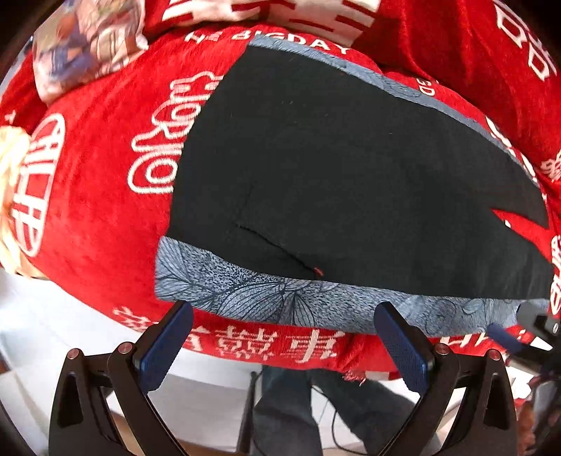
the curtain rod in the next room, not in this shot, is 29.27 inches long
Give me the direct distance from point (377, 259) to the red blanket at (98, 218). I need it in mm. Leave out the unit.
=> 295
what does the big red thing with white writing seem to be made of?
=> fabric
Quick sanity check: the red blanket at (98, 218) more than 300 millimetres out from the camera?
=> no
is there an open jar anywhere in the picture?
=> no, there's no open jar in view.
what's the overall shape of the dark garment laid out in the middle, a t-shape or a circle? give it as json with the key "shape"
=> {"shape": "t-shape"}
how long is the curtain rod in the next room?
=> 29.27 inches
